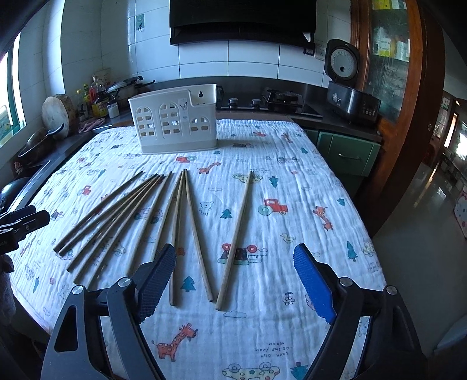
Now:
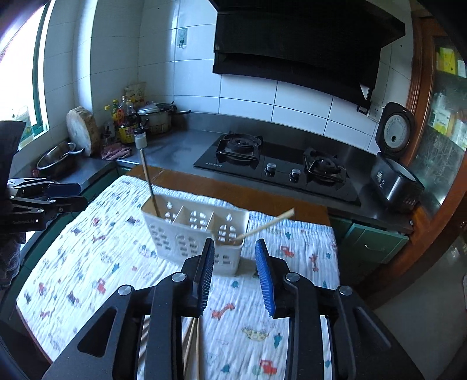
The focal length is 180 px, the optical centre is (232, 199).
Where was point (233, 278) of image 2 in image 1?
[214, 150]
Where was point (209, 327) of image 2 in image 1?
[198, 180]
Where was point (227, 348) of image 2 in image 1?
[222, 194]
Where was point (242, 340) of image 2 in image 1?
[236, 185]
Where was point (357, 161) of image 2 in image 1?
[315, 97]
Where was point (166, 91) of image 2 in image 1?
[130, 70]
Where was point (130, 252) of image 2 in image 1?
[116, 160]
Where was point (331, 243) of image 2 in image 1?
[299, 130]
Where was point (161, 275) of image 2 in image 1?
[146, 162]
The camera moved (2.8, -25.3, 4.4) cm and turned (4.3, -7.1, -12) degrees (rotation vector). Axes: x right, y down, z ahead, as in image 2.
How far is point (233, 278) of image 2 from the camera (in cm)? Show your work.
Match in image 1: (214, 150)
Lens distortion: too large to triangulate
Depth by eye ≈ 36.0 cm
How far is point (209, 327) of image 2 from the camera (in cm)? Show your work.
Match in image 1: (198, 180)
Lens distortion: too large to triangulate
Depth by eye ≈ 27.0 cm
